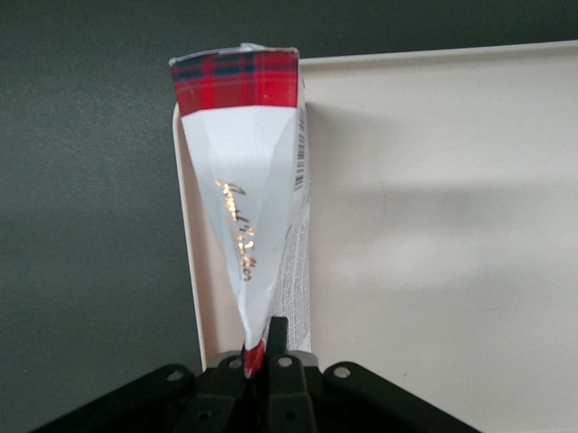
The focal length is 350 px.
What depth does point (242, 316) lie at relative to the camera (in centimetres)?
11.5

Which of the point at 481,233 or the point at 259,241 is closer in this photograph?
the point at 259,241

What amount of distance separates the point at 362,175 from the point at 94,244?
0.572 feet

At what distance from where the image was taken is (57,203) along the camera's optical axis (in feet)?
0.712

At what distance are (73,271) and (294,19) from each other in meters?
0.207

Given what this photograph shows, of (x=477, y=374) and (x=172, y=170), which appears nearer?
(x=172, y=170)

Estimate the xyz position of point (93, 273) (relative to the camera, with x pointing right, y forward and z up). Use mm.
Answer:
(-128, 226, -34)

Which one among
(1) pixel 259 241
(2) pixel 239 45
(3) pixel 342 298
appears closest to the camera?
(1) pixel 259 241

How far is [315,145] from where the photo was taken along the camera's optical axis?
0.689 ft

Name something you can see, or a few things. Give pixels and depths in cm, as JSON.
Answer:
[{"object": "red cookie box", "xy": [242, 189], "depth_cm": 11.0}, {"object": "cream-white tray", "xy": [433, 225], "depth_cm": 22.0}]

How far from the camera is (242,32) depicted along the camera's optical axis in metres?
0.200

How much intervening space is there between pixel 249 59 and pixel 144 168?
5.28 inches

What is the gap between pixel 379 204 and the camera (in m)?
0.217

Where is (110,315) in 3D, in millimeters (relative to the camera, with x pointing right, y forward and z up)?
(-120, 231, -62)

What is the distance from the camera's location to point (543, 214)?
21.9cm

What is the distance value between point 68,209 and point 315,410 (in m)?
0.197

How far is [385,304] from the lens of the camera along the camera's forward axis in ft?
0.748

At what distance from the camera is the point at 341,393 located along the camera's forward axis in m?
0.101
